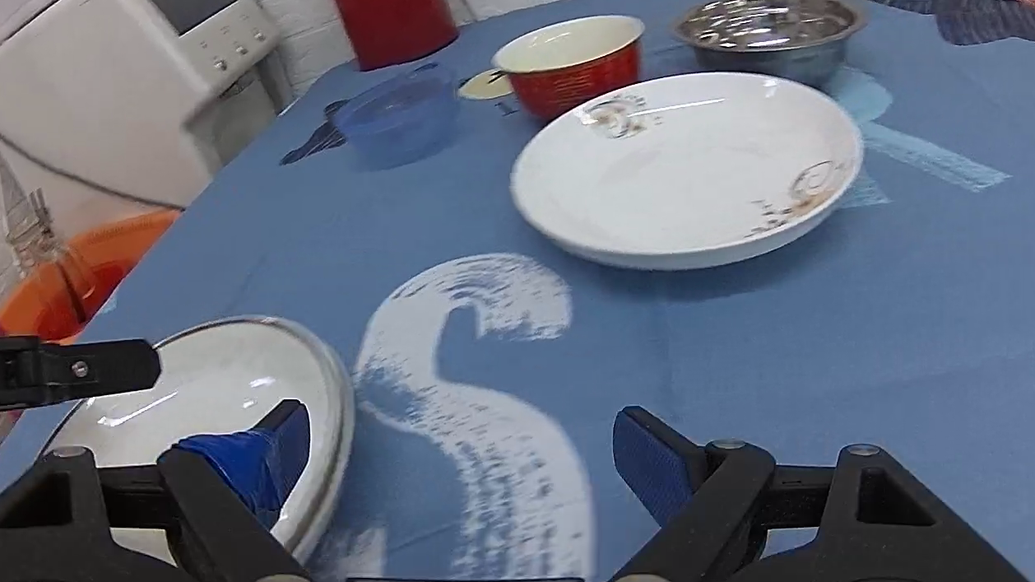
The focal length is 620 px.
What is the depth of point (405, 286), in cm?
32.6
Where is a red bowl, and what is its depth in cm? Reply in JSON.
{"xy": [561, 68], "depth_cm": 37.0}
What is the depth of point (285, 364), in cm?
25.9
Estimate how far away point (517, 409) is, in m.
0.234
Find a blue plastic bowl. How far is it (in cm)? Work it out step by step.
Location: (401, 120)
Edges: (353, 146), (455, 92)
Apparent size = √((455 − 353)² + (146 − 92)²) = 115 px
Physical size ≈ 8.6 cm
Depth = focal length × physical size / apparent size = 620 × 8.6 / 115 = 46.4 cm
